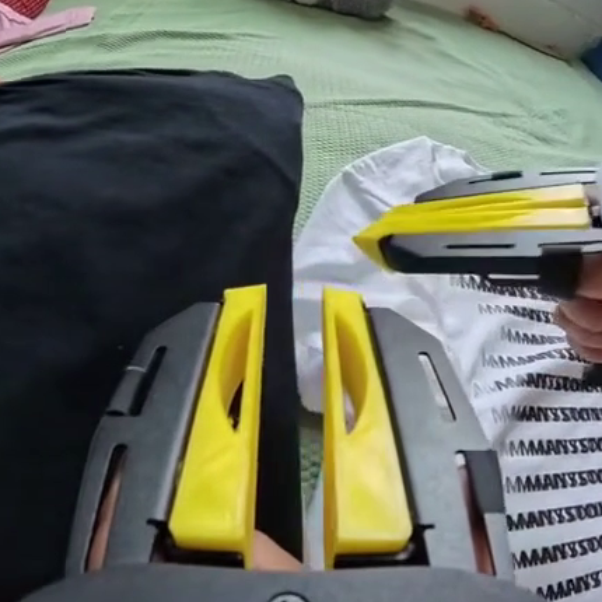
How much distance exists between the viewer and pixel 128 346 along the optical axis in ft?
0.56

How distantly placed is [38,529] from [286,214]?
8.52 inches

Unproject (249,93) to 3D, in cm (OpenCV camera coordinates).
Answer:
(-3.9, -16.0, 27.9)

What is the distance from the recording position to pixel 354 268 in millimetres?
356

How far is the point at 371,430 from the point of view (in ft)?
0.26

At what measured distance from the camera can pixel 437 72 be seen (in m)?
0.80

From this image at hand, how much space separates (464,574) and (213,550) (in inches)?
1.67

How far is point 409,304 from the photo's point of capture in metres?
0.34

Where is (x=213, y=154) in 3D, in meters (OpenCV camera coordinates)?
(-0.055, -0.092, 0.236)

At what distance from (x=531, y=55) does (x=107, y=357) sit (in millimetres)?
1690

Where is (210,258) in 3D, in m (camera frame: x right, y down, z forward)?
(-0.048, -0.023, 0.207)

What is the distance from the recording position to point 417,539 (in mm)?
62

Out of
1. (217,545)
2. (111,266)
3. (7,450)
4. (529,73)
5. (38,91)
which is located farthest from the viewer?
(529,73)

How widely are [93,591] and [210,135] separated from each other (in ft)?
0.83

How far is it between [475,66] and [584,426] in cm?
97.5

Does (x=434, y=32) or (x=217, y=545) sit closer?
(x=217, y=545)

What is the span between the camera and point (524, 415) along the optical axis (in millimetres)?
296

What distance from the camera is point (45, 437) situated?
139 mm

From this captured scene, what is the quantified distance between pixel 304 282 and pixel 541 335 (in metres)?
0.25

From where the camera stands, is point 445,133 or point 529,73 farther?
point 529,73

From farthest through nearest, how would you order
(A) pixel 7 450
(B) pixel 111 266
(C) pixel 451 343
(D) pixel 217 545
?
1. (C) pixel 451 343
2. (B) pixel 111 266
3. (A) pixel 7 450
4. (D) pixel 217 545

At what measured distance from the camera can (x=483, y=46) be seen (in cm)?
106.6

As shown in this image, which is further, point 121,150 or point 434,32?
point 434,32
